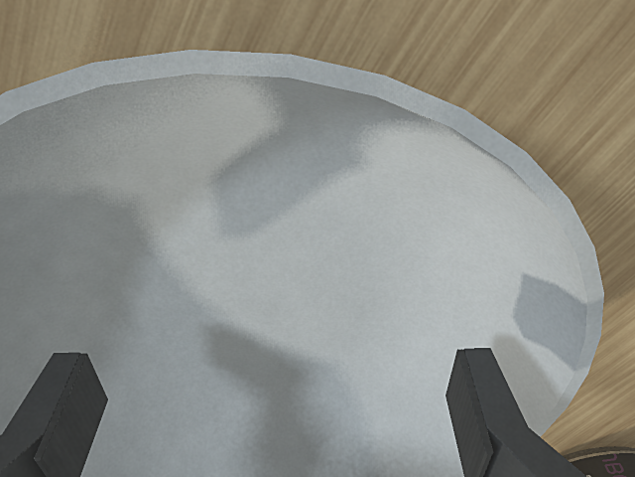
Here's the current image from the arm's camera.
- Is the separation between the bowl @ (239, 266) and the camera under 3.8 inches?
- no
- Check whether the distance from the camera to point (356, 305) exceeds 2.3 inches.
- yes
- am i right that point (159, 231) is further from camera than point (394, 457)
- no
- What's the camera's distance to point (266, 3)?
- 3.7 inches
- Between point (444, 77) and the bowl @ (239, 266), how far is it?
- 2.6 inches
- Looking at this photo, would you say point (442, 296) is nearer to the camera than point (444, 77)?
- no
